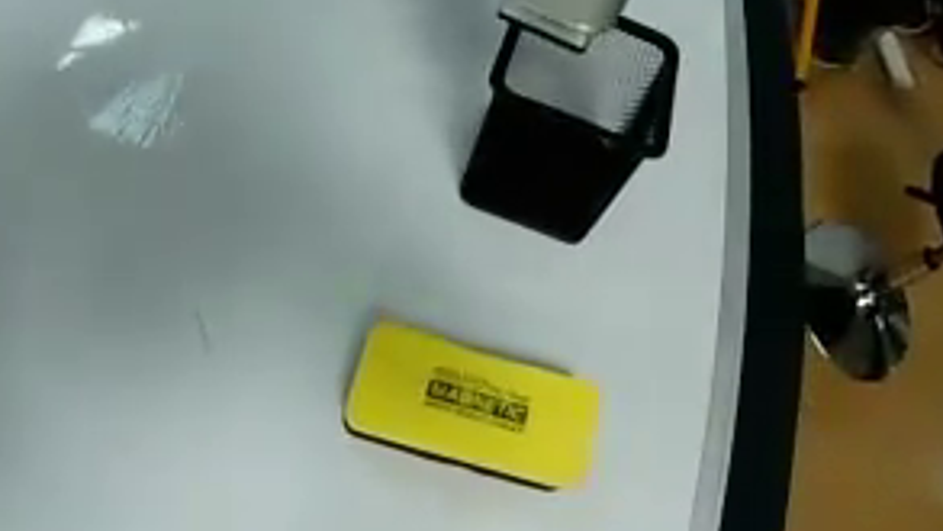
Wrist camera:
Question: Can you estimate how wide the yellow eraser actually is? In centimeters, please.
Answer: 5.0 centimetres

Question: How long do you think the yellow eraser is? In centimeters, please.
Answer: 10.8 centimetres

